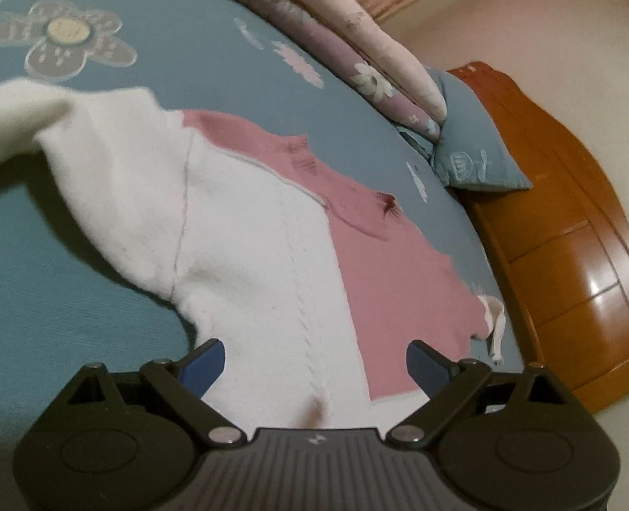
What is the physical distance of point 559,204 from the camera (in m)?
0.92

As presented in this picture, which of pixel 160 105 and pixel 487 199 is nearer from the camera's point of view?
pixel 160 105

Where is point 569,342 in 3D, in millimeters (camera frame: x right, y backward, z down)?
(861, -756, 278)

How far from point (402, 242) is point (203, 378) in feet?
1.23

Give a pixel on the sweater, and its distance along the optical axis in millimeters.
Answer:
(253, 256), 209 millimeters

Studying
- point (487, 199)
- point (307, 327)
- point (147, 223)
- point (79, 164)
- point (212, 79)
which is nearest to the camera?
point (79, 164)

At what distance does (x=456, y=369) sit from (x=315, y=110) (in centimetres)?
47.2

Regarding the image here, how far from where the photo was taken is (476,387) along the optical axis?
76 mm

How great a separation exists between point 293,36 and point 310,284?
71.7 centimetres

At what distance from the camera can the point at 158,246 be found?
0.490 feet

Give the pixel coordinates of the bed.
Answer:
(40, 306)

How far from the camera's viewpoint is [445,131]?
3.329ft

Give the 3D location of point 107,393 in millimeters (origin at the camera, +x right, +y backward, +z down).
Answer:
(-59, -68, 38)

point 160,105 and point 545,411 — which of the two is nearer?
point 545,411

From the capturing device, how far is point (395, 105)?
0.89m

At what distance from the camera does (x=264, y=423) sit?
0.15 metres

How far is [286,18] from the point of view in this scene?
60.8 centimetres

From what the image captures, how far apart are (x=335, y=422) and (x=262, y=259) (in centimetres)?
12.5

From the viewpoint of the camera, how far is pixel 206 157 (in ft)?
0.69
